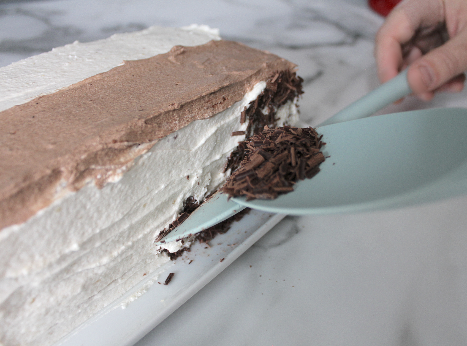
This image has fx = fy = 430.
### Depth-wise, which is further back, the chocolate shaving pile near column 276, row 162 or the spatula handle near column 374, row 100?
The spatula handle

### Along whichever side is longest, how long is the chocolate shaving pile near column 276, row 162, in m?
0.060 meters

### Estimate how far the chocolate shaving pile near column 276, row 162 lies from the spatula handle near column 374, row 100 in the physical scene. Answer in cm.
10.2 centimeters

